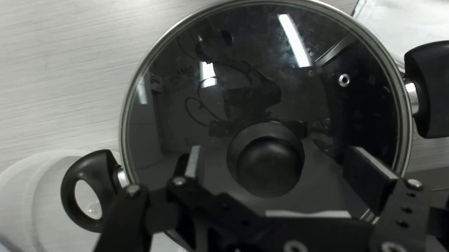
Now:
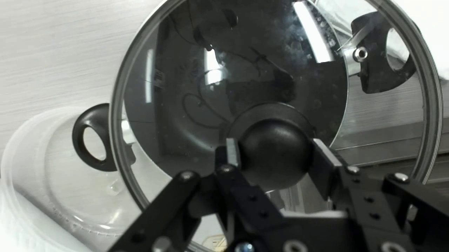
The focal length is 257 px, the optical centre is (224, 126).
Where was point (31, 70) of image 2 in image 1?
[19, 105]
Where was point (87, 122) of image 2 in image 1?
[81, 174]
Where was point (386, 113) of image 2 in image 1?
[432, 152]
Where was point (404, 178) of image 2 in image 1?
on the gripper
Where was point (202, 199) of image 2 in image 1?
on the gripper
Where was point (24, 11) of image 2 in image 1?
[14, 39]
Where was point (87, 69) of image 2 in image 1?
[84, 102]
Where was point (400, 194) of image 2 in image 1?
on the gripper
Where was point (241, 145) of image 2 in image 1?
moved
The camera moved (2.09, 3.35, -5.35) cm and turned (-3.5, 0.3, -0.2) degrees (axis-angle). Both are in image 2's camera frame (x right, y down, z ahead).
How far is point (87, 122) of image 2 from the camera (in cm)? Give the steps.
In image 1: (81, 174)
Lens distortion: small
Corrected for the turn = (81, 174) rotated by (3.5, -0.3, 0.2) degrees = (80, 158)
Parallax in y = 158 - 122 = 36 px
Pixels from centre = 158 - 126 = 32 px
Depth = (focal length * move down - pixels from centre * move ahead) / parallax = (257 * 3.35 - 32 * (-5.35)) / 36 = (860.95 - (-171.2)) / 36 = 1032.15 / 36 = 28.7 cm
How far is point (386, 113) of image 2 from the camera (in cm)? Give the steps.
In image 1: (432, 152)
Lens distortion: small
Corrected for the turn = (432, 152) rotated by (3.5, -0.3, 0.2) degrees = (429, 137)
Parallax in x = 429 - 386 = 43 px
Pixels from centre = 429 - 224 = 205 px
Depth = (focal length * move right - pixels from centre * move ahead) / parallax = (257 * 2.09 - 205 * (-5.35)) / 43 = (537.13 - (-1096.75)) / 43 = 1633.88 / 43 = 38.0 cm
